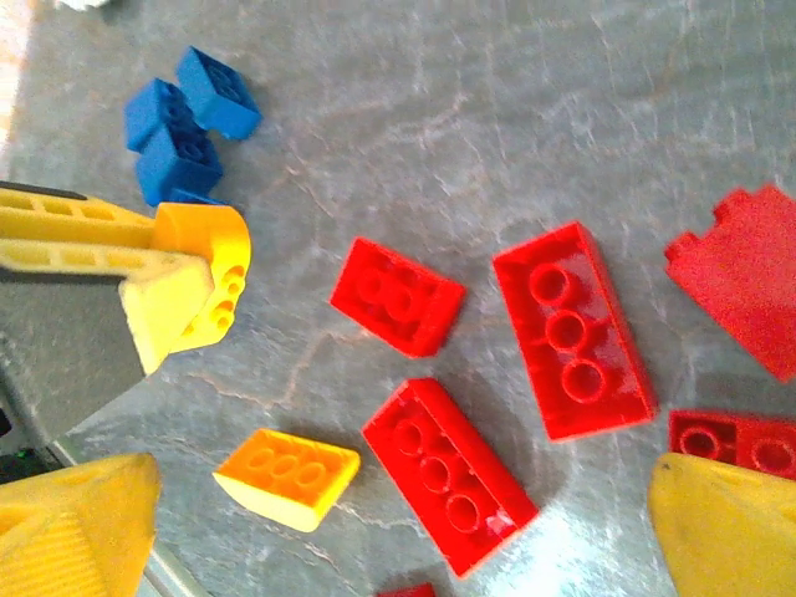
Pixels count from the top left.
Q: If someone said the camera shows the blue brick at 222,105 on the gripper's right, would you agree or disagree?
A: disagree
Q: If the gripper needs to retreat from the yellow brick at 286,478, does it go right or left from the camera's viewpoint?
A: right
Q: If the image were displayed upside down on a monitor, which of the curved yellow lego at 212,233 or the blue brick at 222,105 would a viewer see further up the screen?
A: the curved yellow lego
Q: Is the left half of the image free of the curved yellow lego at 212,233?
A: no
